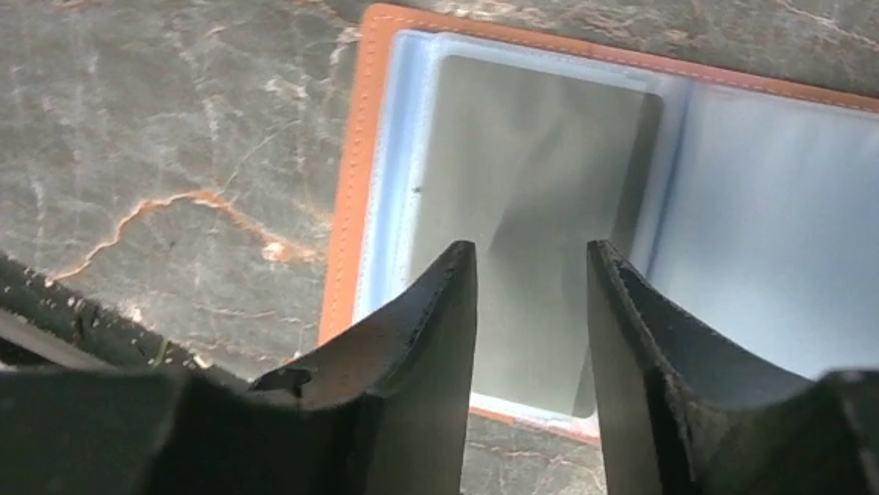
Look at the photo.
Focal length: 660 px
[request] If the gripper is at the image centre, which way, right or left, must it move in the image to reach the card holder at (x=803, y=203)?
[reply] Right
[request] Which way, right or left, is the correct direction to pan the camera to centre the card holder at (x=803, y=203)?
[reply] Right
